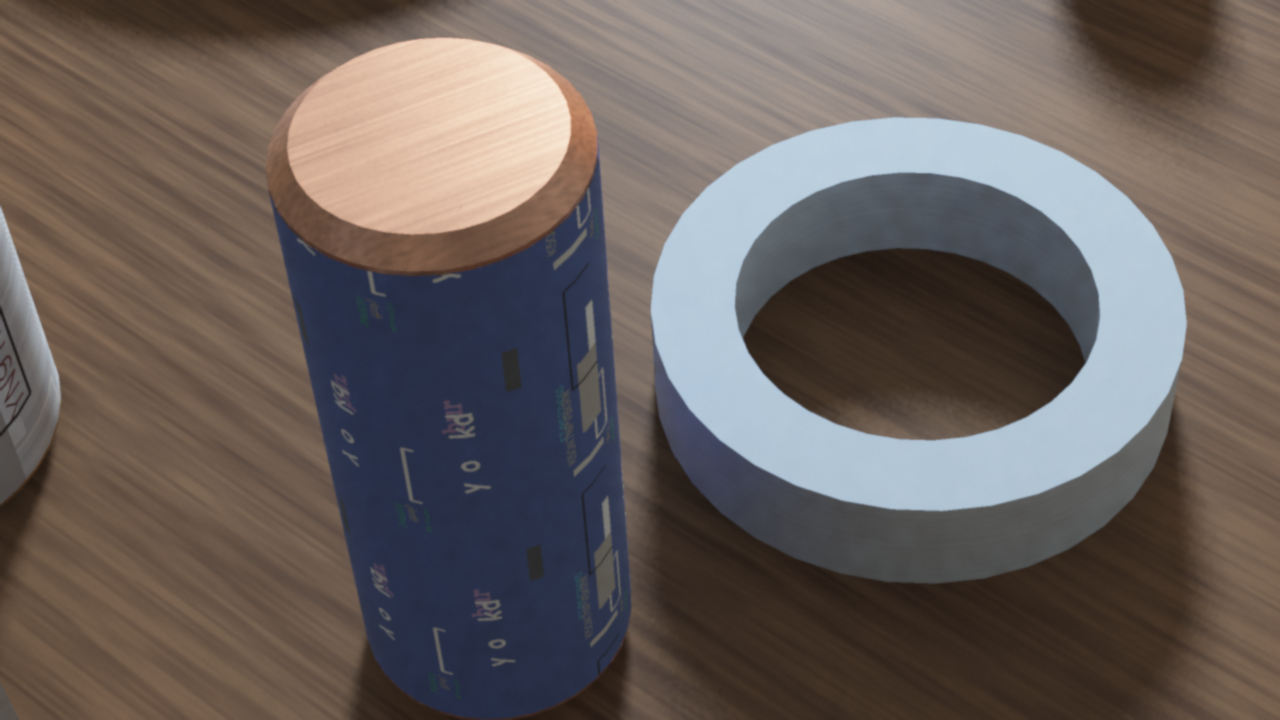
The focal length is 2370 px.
the can at (462, 366) distance from lens	15 inches
the spot at (478, 304) to the spot at (34, 338) dist	6 inches
depth offset the spot at (380, 594) relative to the spot at (478, 304)	3 inches
range to the spot at (427, 555)	16 inches
camera distance the spot at (34, 338) minus the spot at (381, 124)	5 inches
the spot at (817, 230) camera range	21 inches
d(the can at (462, 366), the spot at (427, 555))	2 inches
estimated depth of the spot at (402, 141)	15 inches
